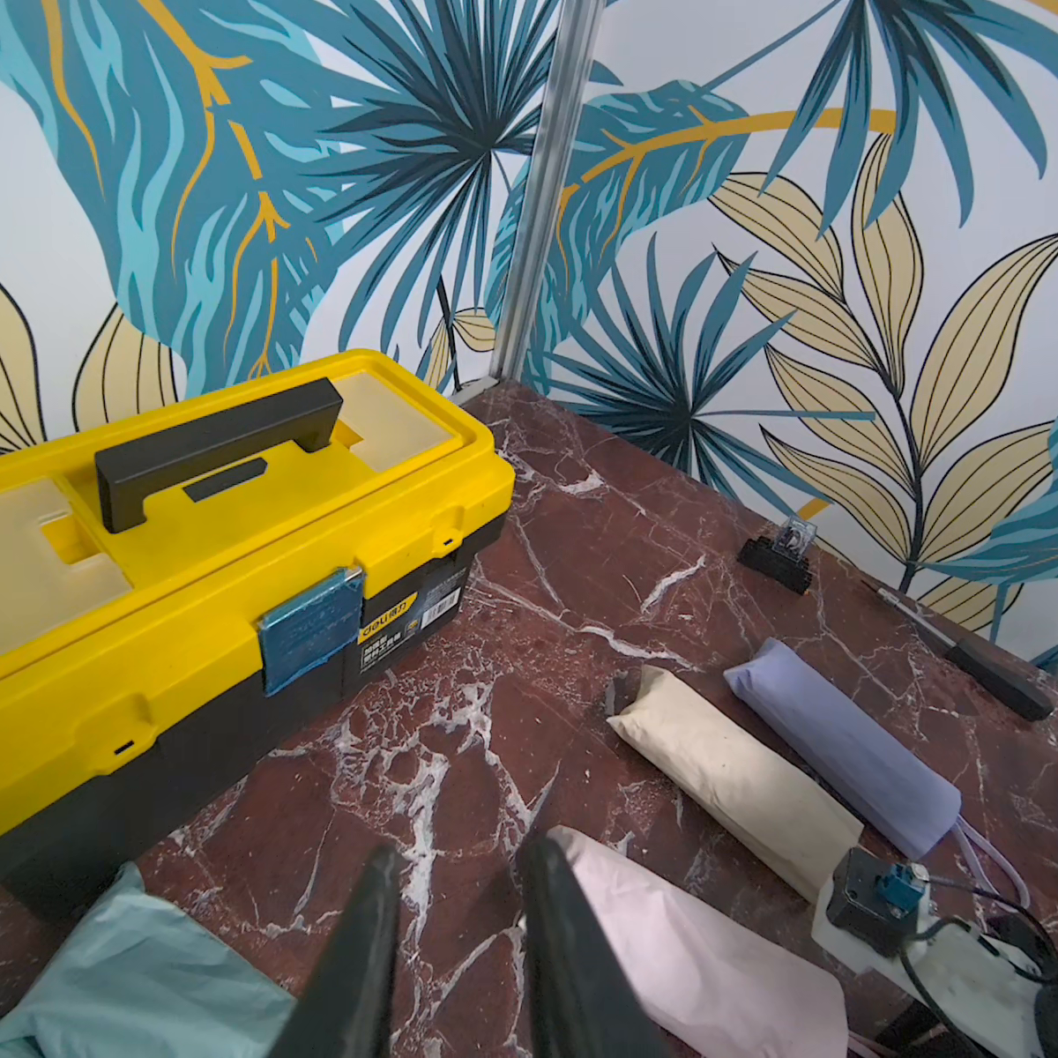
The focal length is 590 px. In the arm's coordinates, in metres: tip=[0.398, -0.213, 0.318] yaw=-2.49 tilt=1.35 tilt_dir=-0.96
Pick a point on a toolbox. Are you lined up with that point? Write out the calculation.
Toolbox: pixel (90, 614)
Going straight down, the gripper lands: below the image
Offset right in the image: about -0.144 m
Offset up in the image: about 0.134 m
Image right, in the arm's axes = (cos(yaw), sin(yaw)) = (cos(-2.49), sin(-2.49)) = (-0.795, -0.606)
Image up, in the arm's axes = (-sin(yaw), cos(yaw)) = (0.606, -0.795)
Move = offset right * image right + offset up * image up = -0.144 * (-0.795, -0.606) + 0.134 * (0.606, -0.795) = (0.196, -0.019) m
New position = tip + move = (0.398, -0.213) + (0.196, -0.019) = (0.594, -0.232) m
Distance to move = sqrt(0.196^2 + (-0.019)^2) = 0.197 m
Lined up (within 0.02 m)? 0.197 >= 0.02, so no
